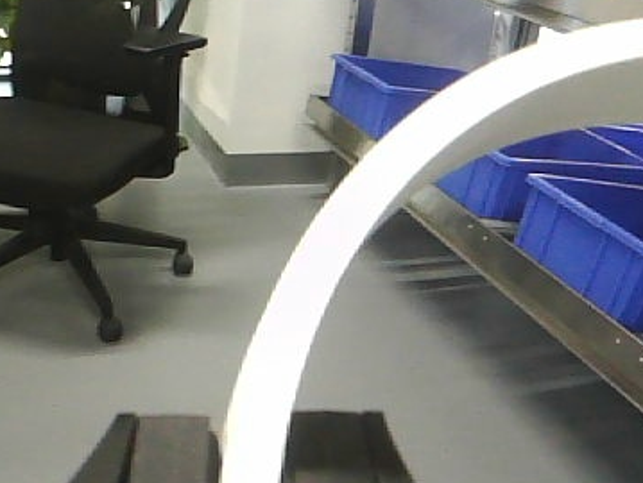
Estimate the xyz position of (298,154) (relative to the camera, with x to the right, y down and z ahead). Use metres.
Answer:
(-0.074, -0.275, 2.795)

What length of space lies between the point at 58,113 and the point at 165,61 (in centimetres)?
30.6

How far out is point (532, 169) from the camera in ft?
6.303

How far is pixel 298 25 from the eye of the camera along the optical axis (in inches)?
102.10

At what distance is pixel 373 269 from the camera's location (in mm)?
2452

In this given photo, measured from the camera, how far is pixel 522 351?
85.62 inches

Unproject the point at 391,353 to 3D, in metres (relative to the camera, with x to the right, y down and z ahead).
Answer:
(0.161, 0.261, 2.094)

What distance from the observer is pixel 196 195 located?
269.6cm

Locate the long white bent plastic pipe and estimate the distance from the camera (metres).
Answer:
(432,135), 0.111 metres

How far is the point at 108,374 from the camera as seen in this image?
1.837 metres

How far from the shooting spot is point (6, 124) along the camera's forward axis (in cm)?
195.7

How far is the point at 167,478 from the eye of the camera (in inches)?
3.59

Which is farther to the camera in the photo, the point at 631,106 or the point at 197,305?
the point at 197,305

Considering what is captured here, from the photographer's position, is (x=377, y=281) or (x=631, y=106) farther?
(x=377, y=281)

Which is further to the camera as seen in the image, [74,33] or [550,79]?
[74,33]

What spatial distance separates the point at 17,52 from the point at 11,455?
1.027 meters

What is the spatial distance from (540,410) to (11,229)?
133.6 cm
